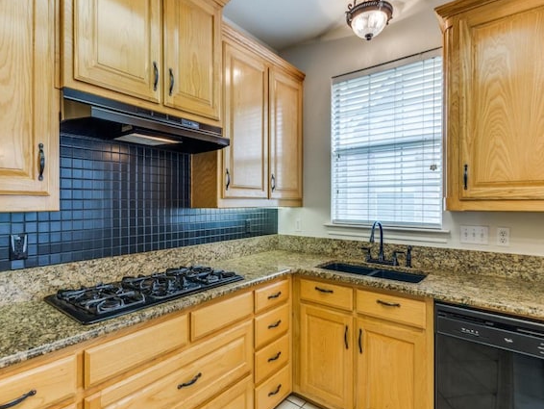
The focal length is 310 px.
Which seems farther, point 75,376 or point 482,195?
point 482,195

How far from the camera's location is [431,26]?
214 cm

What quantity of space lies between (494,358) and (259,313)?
3.90 feet

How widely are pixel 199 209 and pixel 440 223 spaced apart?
1706mm

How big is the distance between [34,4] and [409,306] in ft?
7.17

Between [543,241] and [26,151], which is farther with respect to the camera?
[543,241]

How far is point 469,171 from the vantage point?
5.58 ft

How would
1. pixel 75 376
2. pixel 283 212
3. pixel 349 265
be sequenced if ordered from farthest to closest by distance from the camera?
pixel 283 212
pixel 349 265
pixel 75 376

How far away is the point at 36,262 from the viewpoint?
149 cm

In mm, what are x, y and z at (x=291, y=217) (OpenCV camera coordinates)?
(183, 123, 2869)

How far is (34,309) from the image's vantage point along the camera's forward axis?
133cm

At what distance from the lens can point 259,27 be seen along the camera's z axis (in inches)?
101

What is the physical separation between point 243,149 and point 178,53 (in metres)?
0.73

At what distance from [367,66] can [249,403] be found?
8.18 ft

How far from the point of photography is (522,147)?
5.13 feet

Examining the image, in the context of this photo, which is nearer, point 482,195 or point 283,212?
point 482,195

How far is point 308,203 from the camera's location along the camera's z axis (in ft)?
9.12

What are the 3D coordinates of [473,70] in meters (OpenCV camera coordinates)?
(1.11, -0.74, 1.69)

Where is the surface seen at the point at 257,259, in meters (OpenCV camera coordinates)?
(-0.12, 0.43, 2.44)

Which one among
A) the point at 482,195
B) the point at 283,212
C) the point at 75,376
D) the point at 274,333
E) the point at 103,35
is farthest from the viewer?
the point at 283,212

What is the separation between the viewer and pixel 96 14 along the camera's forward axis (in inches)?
52.6

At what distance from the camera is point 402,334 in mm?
1719

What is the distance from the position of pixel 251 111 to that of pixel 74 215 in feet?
4.23
